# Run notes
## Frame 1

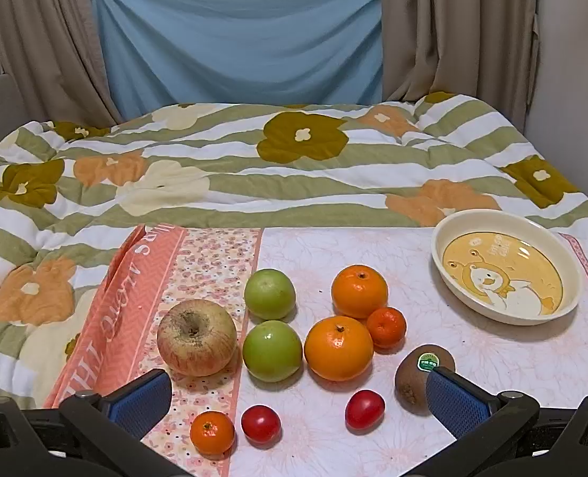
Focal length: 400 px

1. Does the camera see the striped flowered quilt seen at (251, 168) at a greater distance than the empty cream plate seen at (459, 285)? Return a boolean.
true
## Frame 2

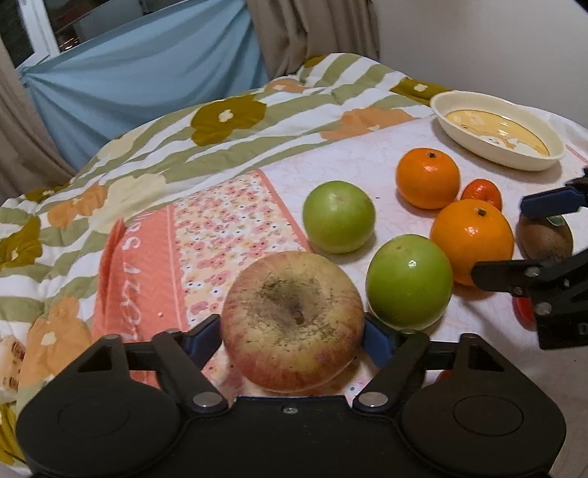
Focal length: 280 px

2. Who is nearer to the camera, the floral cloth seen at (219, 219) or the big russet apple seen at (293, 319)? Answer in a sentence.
The big russet apple is in front.
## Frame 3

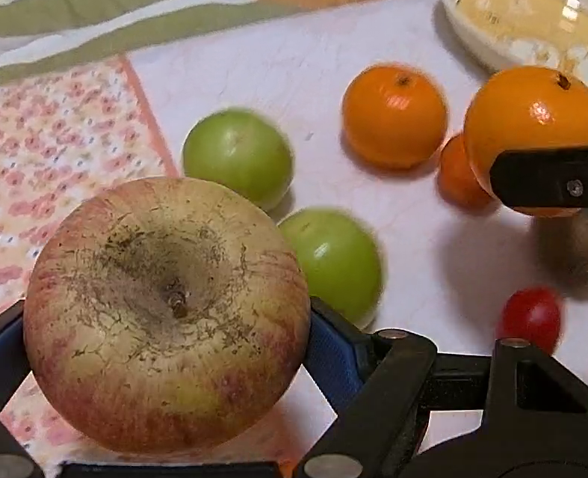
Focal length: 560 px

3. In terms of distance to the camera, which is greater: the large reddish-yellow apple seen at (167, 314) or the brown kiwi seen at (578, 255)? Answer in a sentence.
That's the brown kiwi.
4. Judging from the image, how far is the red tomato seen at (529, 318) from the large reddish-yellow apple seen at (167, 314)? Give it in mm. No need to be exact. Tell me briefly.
Looks like 169 millimeters.
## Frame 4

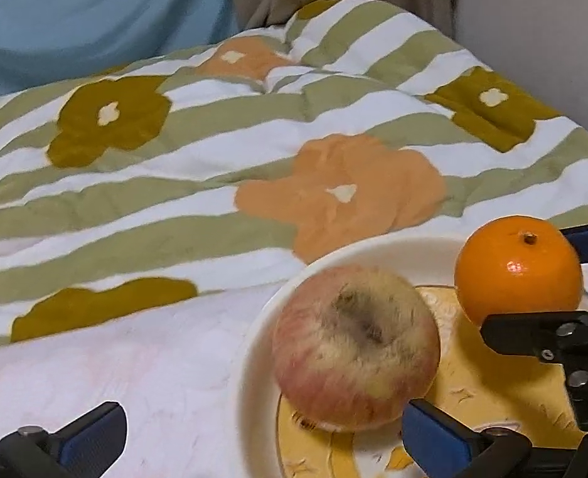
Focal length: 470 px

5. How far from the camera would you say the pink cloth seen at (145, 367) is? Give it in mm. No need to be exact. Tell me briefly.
Looks like 247 millimeters.
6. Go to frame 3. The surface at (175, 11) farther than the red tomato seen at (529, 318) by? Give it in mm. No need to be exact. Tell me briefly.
Approximately 462 millimeters.
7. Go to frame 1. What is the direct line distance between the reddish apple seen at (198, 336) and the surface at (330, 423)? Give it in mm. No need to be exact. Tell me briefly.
Straight line: 137 millimeters.
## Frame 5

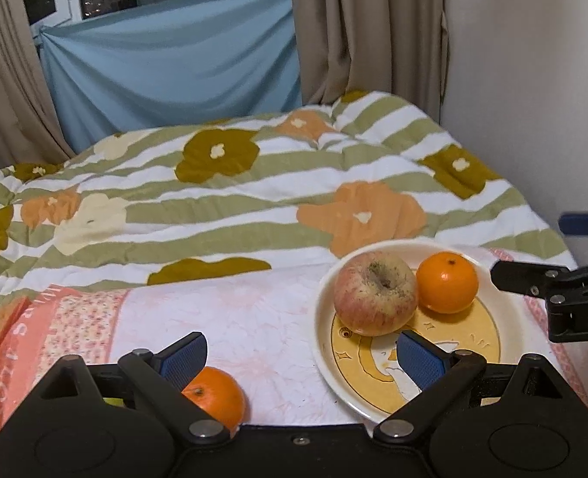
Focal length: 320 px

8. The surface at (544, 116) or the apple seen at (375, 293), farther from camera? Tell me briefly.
the surface at (544, 116)
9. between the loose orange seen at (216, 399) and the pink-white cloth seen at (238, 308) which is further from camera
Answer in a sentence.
The pink-white cloth is farther.
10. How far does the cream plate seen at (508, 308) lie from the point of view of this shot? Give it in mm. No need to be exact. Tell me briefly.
Roughly 251 millimeters.
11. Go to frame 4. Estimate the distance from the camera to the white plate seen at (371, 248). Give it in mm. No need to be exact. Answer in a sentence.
It's about 252 millimeters away.
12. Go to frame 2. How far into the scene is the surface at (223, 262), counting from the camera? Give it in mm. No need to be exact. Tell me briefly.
Around 224 millimeters.
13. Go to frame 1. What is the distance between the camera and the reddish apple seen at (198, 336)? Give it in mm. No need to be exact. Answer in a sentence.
I'd estimate 328 millimeters.
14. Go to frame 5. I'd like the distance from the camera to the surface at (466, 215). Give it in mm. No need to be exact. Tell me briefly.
Depth: 661 millimeters.
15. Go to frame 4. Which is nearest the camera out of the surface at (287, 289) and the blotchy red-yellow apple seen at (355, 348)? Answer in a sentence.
I'd say the blotchy red-yellow apple seen at (355, 348).
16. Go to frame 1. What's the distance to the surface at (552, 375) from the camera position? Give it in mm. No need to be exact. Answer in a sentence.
The surface at (552, 375) sits about 321 millimeters away.
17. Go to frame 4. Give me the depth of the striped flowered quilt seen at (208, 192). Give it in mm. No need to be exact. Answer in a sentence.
I'd say 649 millimeters.
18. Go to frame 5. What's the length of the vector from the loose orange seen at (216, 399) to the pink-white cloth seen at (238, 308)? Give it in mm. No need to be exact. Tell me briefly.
approx 119 millimeters
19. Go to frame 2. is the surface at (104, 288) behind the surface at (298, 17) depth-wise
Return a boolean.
false
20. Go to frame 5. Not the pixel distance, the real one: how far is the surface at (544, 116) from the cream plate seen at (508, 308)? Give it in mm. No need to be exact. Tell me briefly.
About 853 millimeters.
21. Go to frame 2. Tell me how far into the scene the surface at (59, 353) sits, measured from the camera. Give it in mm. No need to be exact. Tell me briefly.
377 millimeters, roughly.
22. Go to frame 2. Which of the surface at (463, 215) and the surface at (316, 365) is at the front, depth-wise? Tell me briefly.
Closer: the surface at (316, 365)
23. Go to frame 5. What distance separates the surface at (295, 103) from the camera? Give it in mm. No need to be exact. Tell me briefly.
Maybe 1411 millimeters.
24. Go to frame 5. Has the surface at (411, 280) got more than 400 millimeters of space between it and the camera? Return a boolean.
false
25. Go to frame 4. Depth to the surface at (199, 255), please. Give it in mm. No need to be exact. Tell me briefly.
Depth: 563 millimeters.
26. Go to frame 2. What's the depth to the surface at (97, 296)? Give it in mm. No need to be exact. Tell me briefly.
About 171 millimeters.
